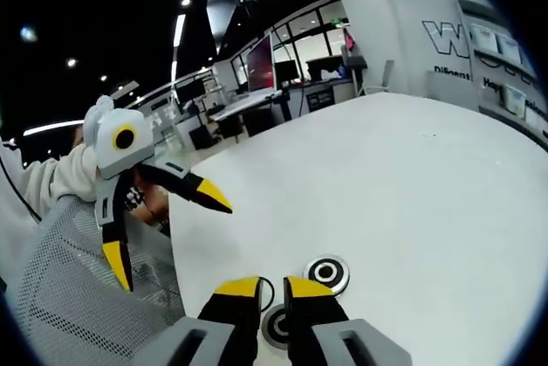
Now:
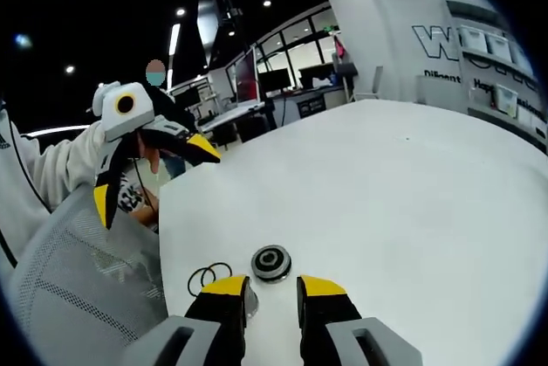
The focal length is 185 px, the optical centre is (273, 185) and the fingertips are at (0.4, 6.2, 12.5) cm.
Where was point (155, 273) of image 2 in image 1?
[163, 274]
